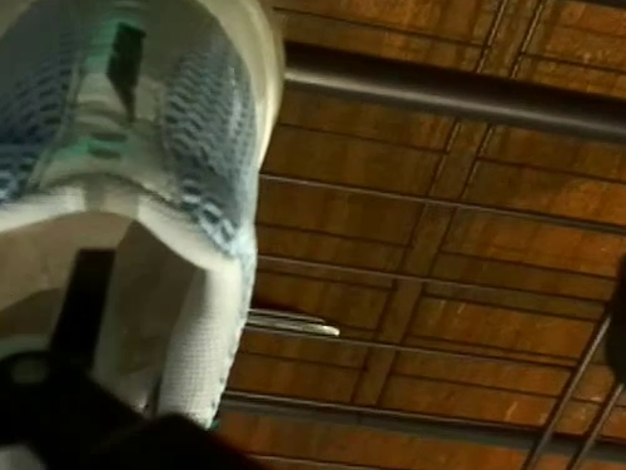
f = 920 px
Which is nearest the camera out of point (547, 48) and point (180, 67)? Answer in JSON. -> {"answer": "point (180, 67)"}
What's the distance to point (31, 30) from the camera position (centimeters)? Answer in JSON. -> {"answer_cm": 19.0}
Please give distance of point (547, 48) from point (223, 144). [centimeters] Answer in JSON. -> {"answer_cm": 48.3}
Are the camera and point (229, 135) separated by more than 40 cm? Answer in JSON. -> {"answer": false}
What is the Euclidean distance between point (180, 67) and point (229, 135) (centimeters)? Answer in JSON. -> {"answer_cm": 1.7}
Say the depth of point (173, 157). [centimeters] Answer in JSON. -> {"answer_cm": 16.8}
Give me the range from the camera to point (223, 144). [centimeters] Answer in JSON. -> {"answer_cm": 18.3}
